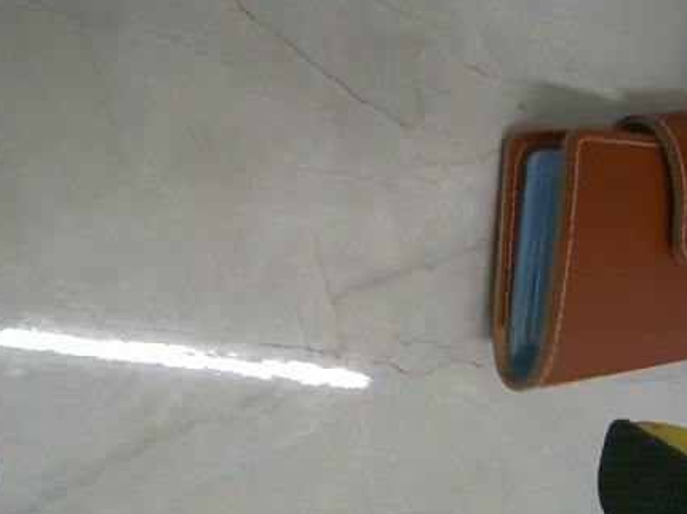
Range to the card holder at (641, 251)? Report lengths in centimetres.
The card holder at (641, 251) sits 18.4 centimetres from the camera.
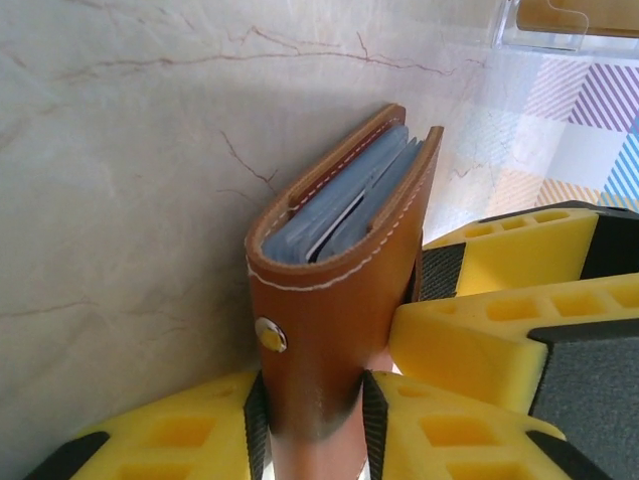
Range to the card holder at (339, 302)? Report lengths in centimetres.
The card holder at (339, 302) sits 6.7 centimetres from the camera.
